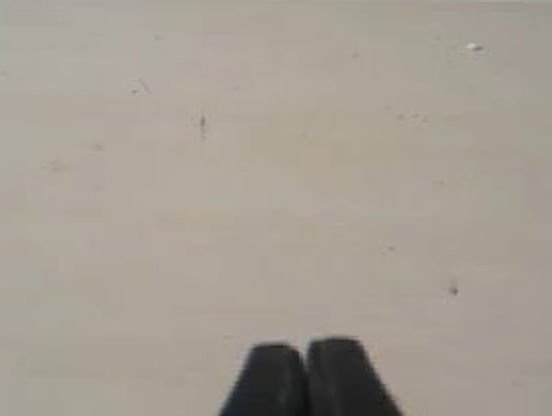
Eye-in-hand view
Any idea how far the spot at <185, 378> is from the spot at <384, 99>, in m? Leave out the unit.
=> 0.240
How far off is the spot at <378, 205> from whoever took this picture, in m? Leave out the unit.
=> 0.466
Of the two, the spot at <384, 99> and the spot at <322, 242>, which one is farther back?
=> spot at <384, 99>
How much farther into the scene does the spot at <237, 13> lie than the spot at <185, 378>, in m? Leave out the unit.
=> 0.290
